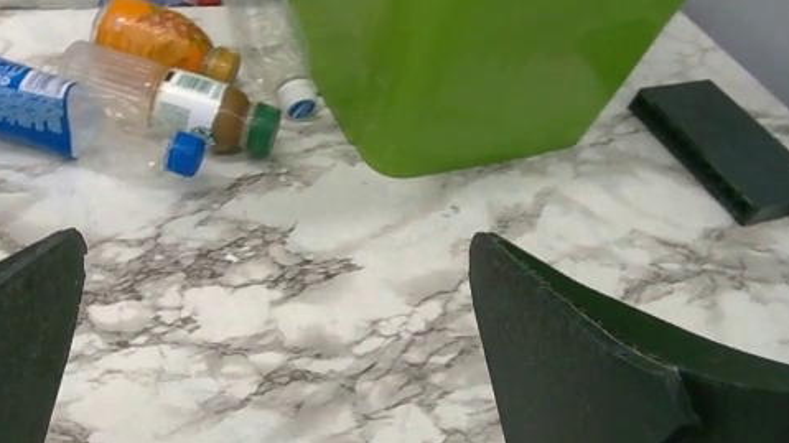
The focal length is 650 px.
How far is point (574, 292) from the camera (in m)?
0.106
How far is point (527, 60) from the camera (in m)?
0.467
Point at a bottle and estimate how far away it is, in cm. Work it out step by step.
Pixel: (129, 25)
Edges: (97, 14), (238, 59)
Span in the image = √((238 − 97)² + (59 − 14)²) = 148 px
Real span ≈ 11.8 cm
Depth = focal length × real span ÷ span in the image = 650 × 11.8 ÷ 148 = 51.8 cm
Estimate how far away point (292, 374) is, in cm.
39.6
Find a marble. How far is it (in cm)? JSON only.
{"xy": [275, 387], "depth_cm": 38.8}
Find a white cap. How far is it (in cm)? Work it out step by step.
Pixel: (297, 96)
Edges: (297, 78), (297, 119)
Span in the image = 119 − 78 = 41 px
Real span ≈ 3.4 cm
Depth = focal length × real span ÷ span in the image = 650 × 3.4 ÷ 41 = 53.9 cm
